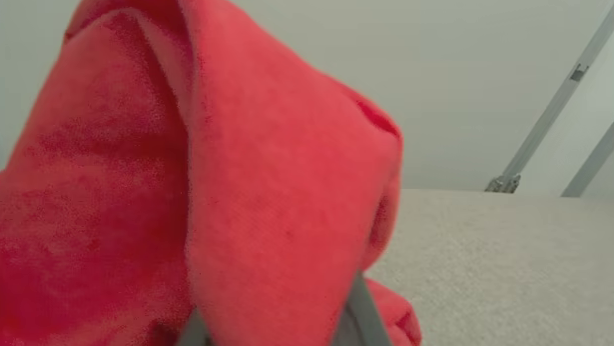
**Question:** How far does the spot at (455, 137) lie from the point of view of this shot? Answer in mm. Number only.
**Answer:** 1033

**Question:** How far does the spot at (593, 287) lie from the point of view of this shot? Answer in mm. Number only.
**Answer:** 409

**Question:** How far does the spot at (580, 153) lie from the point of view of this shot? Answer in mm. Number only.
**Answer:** 1132

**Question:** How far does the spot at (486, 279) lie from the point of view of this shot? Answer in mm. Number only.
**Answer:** 345

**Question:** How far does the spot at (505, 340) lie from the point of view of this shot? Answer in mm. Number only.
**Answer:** 290

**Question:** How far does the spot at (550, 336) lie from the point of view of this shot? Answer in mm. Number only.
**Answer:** 316

